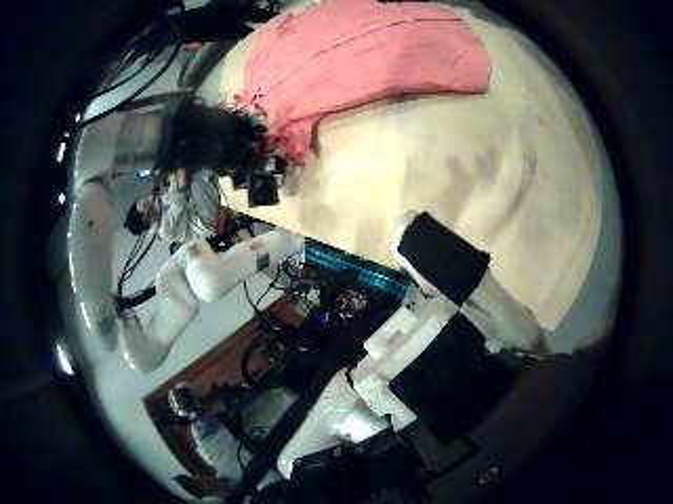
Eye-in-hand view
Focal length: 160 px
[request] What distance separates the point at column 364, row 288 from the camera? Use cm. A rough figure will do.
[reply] Around 44 cm
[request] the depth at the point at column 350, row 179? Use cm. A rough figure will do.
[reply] Around 29 cm
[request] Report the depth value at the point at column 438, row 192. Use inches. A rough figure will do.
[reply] Around 9 in
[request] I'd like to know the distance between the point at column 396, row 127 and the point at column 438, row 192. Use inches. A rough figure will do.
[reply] Around 5 in
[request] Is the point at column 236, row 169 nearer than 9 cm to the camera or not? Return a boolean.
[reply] False
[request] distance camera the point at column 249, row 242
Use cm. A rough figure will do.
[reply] Around 40 cm
